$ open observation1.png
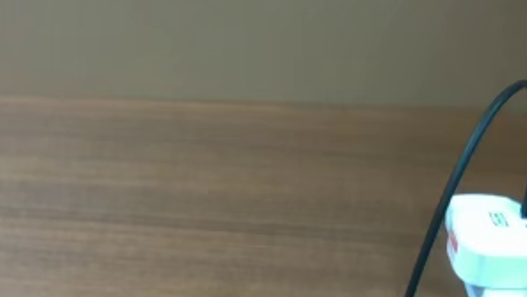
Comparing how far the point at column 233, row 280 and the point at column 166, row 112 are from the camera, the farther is the point at column 166, row 112.
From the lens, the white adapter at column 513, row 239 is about 34 cm away.
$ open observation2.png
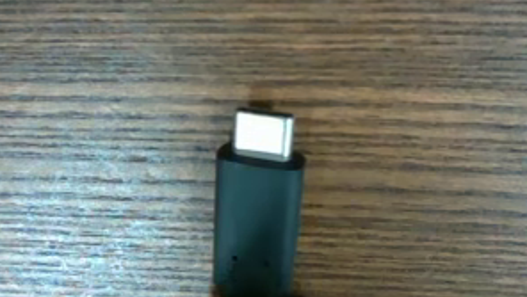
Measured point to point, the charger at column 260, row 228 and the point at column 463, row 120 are 3 cm apart.
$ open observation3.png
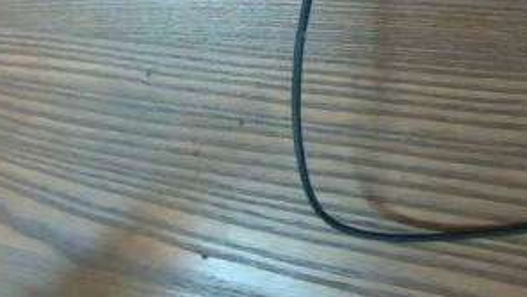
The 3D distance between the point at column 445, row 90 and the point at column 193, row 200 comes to 15 cm.
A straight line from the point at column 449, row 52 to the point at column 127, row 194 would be 21 cm long.
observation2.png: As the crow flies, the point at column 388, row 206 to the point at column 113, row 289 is 5 cm.
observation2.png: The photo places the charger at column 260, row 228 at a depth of 9 cm.
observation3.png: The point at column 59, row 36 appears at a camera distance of 35 cm.
